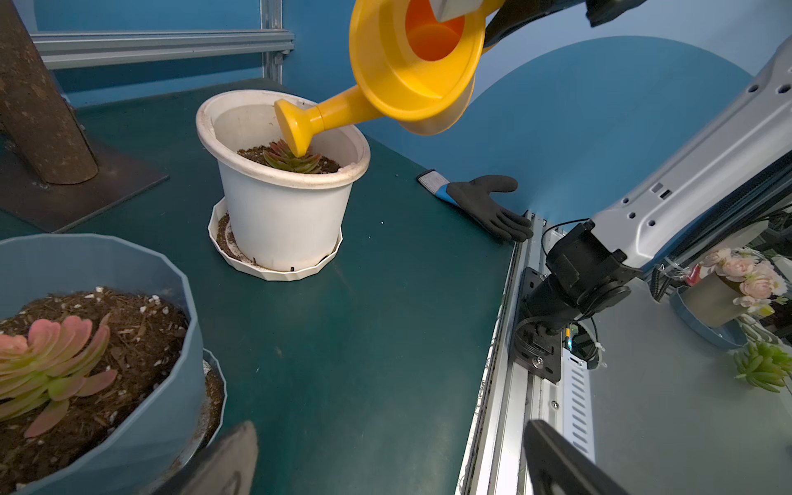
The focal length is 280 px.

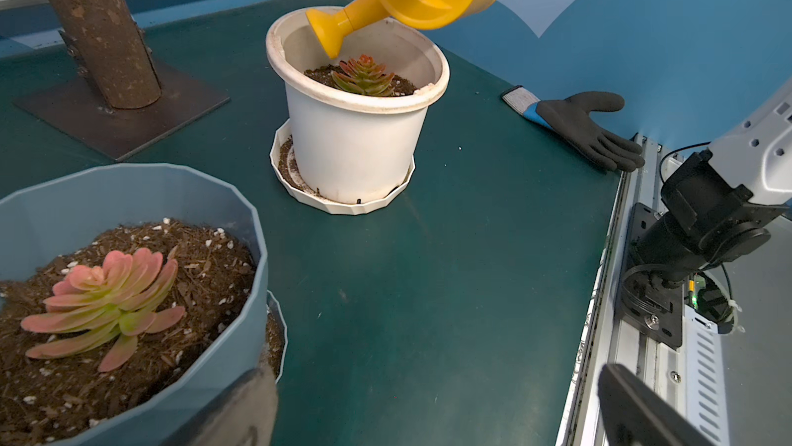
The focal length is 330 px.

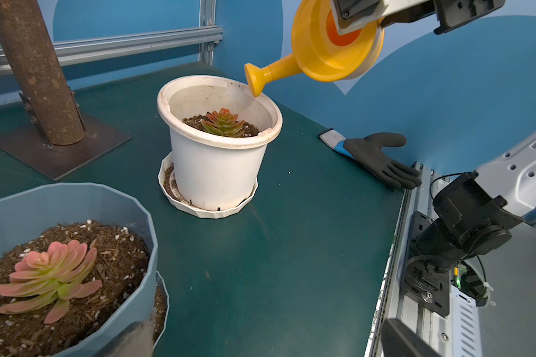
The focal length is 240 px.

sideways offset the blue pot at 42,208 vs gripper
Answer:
7.5 inches left
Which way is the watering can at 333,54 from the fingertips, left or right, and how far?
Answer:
2.9 inches right
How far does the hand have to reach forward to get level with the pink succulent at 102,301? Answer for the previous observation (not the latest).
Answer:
2.4 inches
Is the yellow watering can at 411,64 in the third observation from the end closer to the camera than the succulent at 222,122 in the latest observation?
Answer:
Yes
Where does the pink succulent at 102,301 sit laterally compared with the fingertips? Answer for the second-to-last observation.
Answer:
6.6 inches left
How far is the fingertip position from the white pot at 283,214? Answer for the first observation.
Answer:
8.9 inches
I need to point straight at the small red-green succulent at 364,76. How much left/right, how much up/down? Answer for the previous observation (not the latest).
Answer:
2.8 inches left, 1.1 inches up
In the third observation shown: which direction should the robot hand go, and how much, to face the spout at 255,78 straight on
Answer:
0.6 inches left, 2.7 inches up
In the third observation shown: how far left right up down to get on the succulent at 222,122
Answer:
2.4 inches left, 0.6 inches up
